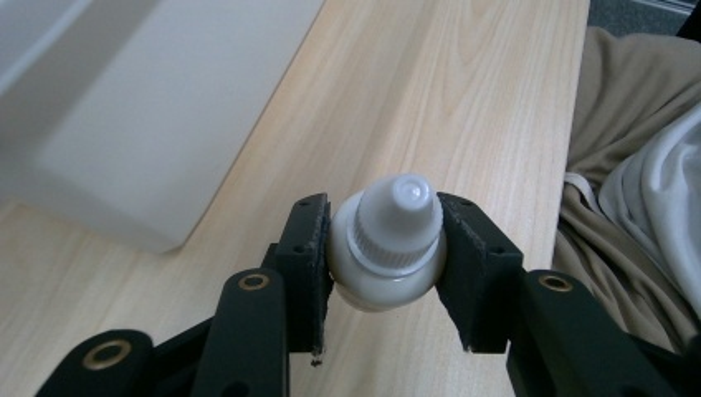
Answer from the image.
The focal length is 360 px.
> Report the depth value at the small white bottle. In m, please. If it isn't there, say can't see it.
0.078
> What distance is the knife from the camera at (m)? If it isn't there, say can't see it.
can't see it
